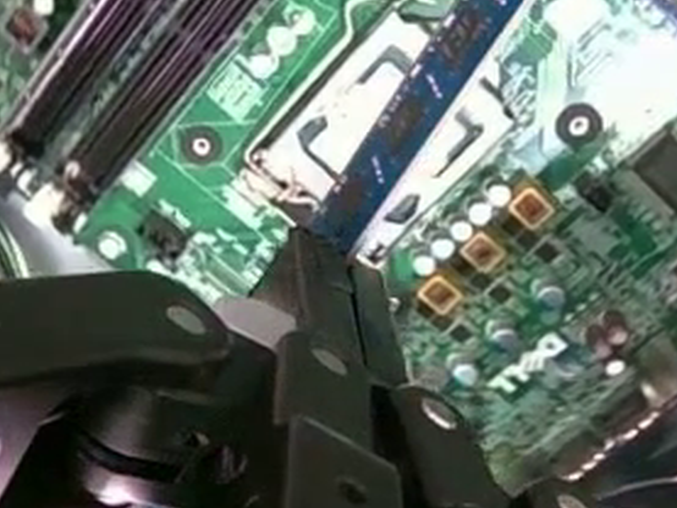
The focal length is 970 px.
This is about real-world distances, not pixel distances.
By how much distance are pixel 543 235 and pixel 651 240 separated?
3.1 centimetres

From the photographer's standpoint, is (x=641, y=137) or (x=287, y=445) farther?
(x=641, y=137)

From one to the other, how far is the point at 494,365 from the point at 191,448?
0.687ft

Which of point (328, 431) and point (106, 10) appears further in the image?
point (106, 10)

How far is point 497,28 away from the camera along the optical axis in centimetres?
18.1

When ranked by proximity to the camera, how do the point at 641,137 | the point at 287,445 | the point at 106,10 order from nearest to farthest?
the point at 287,445, the point at 106,10, the point at 641,137

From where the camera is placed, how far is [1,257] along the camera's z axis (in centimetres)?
29.5

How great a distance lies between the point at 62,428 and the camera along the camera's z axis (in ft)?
0.35

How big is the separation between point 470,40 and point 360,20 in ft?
0.30

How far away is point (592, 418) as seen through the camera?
1.044ft

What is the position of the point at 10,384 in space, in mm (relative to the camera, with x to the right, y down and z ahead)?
(-32, 13, 91)

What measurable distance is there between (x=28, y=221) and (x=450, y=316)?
0.449 feet

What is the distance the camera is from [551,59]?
273 millimetres

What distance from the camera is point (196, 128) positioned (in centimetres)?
28.3

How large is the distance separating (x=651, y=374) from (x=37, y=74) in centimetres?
20.2

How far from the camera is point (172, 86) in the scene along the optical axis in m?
0.27

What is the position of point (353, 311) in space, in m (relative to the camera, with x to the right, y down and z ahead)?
(0.002, 0.009, 0.152)

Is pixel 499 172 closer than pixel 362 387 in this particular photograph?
No

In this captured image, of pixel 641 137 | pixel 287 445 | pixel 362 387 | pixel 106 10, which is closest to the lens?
pixel 287 445

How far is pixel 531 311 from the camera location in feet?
1.00

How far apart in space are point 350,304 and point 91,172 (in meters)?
0.15

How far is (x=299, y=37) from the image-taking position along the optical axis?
272 millimetres

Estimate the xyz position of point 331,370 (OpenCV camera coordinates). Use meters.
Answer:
(-0.001, 0.015, 0.122)
